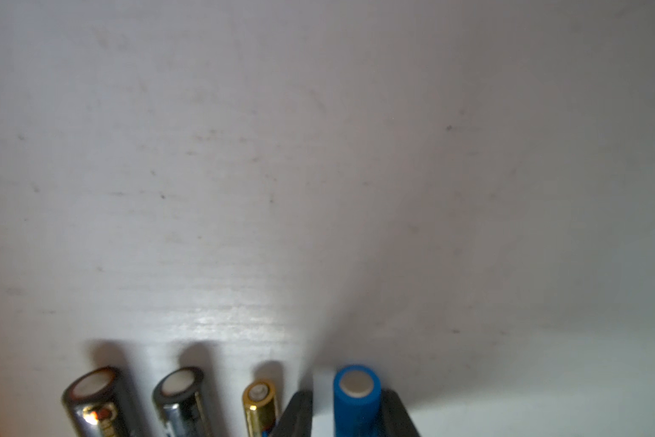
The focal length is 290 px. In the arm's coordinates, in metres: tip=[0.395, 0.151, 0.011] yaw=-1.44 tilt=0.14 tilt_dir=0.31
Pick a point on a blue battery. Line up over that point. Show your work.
Blue battery: pixel (355, 427)
Spot straight below the gripper: (340, 407)
Gap right in the image ≈ 0.005 m
Gap up in the image ≈ 0.005 m (measured parallel to the ground, though from here the point appears below the landing spot)
Image right, in the arm's axes = (cos(yaw), sin(yaw)) = (cos(-1.44), sin(-1.44)) = (0.130, -0.991)
Image up, in the arm's axes = (-sin(yaw), cos(yaw)) = (0.991, 0.130)
Move = gap right × image right + gap up × image up = 0.005 × (0.130, -0.991) + 0.005 × (0.991, 0.130) = (0.006, -0.004) m
New position = tip + move = (0.395, 0.151) + (0.006, -0.004) = (0.401, 0.147) m
Length of the move = √(0.006² + (-0.004)²) = 0.007 m
Already lined up (within 0.02 m)? 0.007 < 0.02, so yes
